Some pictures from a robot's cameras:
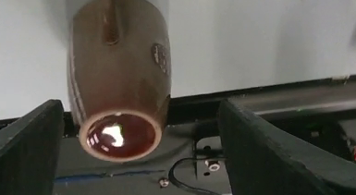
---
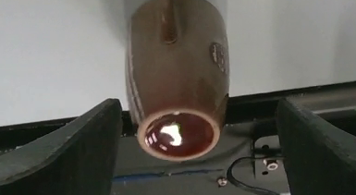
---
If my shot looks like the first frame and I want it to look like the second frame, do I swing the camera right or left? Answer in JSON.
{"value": "left"}

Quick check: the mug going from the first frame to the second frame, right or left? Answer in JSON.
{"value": "right"}

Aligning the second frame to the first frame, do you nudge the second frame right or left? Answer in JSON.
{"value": "left"}

